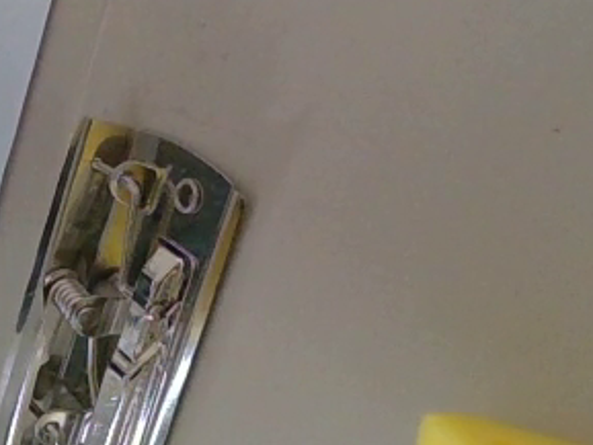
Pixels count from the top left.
[request] Depth of the clip seen at (115, 402) minus depth of the spot at (552, 240)? (Unit: cm) Round it. Just the number.
[reply] 5
[request] Depth of the spot at (5, 13) minus depth of the spot at (532, 195)? (Unit: cm) Round it. Just the number.
[reply] 8
[request] Depth of the spot at (218, 62) minus depth of the bare tan board seen at (495, 11)? (Unit: cm) Round it. Just the number.
[reply] 3
